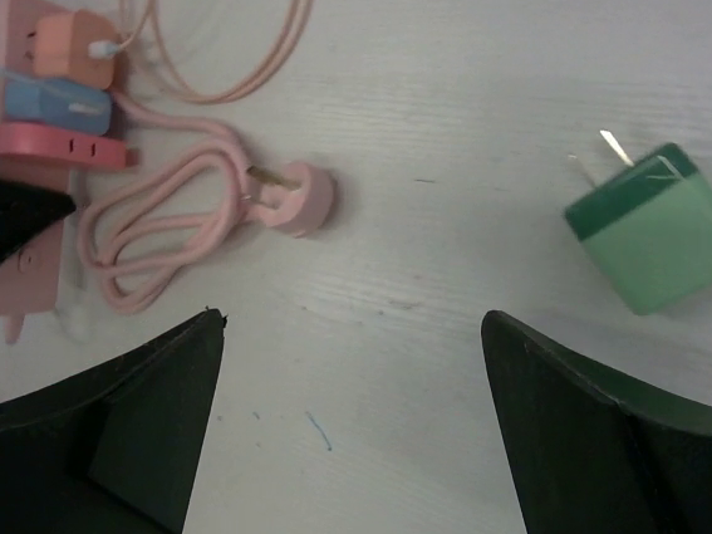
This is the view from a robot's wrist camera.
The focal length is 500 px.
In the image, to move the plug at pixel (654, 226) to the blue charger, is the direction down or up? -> up
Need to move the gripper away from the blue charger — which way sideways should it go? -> right
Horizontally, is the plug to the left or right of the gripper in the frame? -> right
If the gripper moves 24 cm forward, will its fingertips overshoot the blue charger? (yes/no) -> yes
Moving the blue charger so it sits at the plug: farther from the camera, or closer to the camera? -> closer
